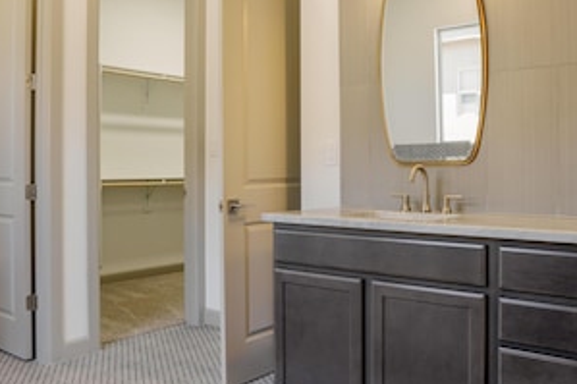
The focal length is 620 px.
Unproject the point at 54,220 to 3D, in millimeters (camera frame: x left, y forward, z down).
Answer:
(1248, 3561, 147)

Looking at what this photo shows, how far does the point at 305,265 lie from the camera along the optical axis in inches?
99.0

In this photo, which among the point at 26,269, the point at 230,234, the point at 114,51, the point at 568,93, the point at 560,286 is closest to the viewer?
the point at 560,286

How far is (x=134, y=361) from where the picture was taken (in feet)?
11.8

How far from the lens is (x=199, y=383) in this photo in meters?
3.21

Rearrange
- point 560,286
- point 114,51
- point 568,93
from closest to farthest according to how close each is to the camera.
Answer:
point 560,286, point 568,93, point 114,51

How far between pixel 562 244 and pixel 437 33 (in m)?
1.23

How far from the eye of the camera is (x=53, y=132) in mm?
3526

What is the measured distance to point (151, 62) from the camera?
594cm

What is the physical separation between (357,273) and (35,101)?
7.26 ft

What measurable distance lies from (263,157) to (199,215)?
1.06 meters

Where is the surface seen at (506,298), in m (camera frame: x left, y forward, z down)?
(-0.70, 1.93, 0.34)

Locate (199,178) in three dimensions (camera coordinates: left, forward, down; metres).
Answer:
(0.57, 4.18, -0.10)

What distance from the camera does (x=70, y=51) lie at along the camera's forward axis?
3.59 metres

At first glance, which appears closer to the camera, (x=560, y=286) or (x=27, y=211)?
(x=560, y=286)

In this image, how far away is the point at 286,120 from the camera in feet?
11.2

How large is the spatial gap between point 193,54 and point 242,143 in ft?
4.13

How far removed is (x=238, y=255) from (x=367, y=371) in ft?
3.32

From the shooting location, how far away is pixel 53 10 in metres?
3.49

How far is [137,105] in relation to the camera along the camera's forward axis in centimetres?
598

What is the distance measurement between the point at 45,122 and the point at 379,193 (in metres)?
1.88

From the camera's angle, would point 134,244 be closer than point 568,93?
No

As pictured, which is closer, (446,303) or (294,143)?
(446,303)
